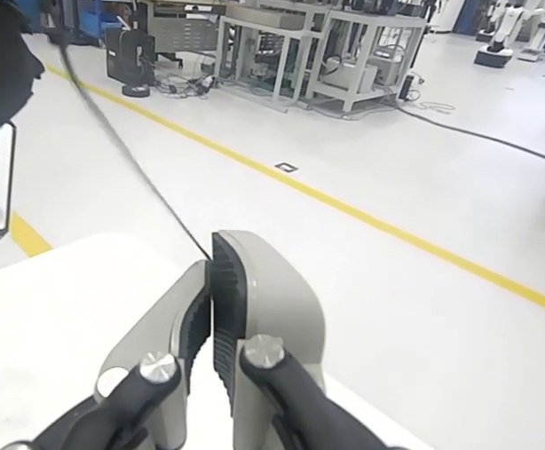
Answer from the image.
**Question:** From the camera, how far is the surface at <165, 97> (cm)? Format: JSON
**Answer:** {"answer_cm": 350.3}

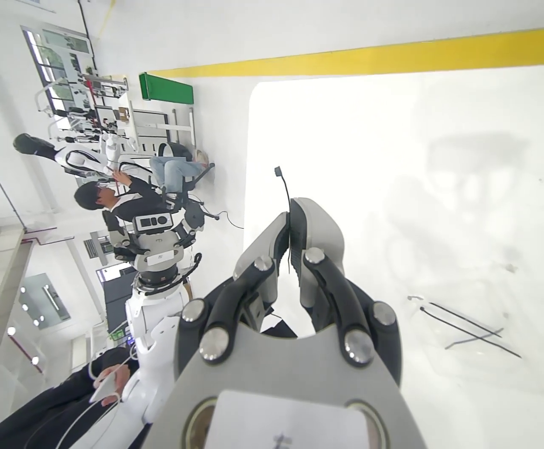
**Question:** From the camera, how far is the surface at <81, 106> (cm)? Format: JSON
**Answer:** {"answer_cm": 452.6}

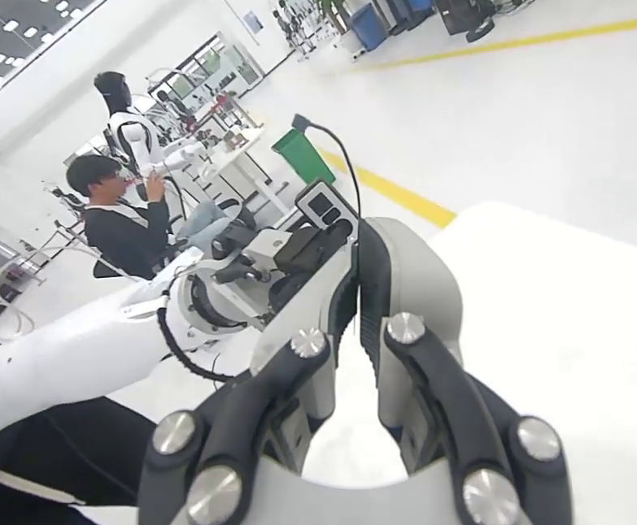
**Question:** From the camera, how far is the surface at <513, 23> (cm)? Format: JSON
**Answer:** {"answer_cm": 262.5}

